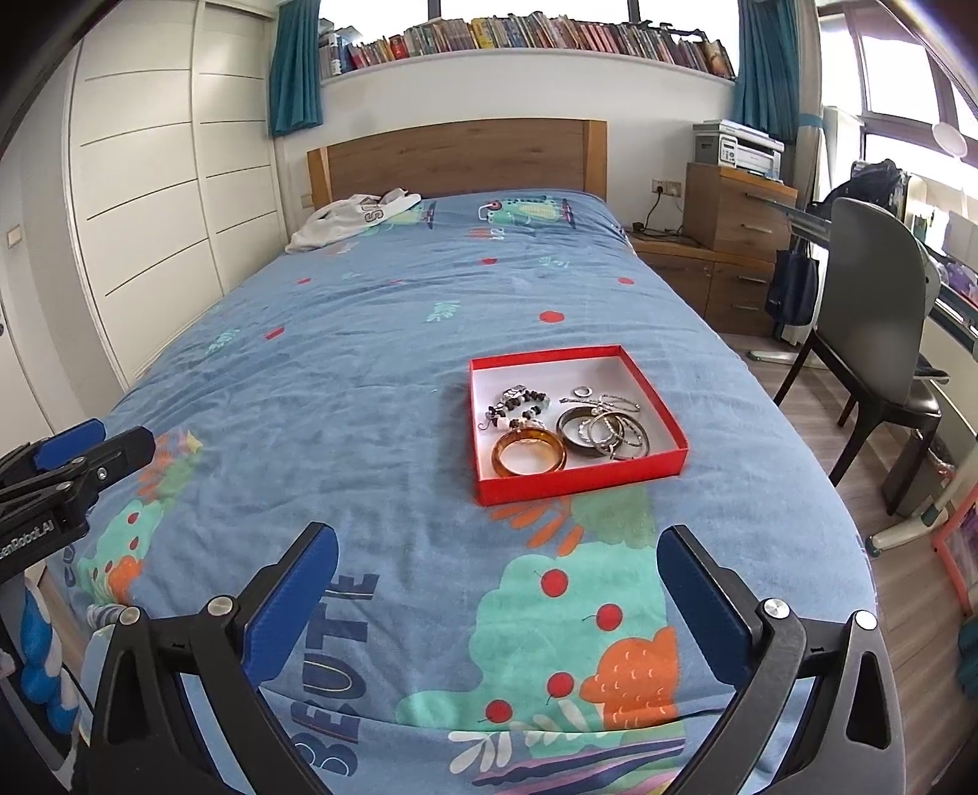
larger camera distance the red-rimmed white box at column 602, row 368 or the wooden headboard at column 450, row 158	wooden headboard
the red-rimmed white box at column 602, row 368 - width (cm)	21.9
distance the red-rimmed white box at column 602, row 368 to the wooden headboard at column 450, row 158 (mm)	1658
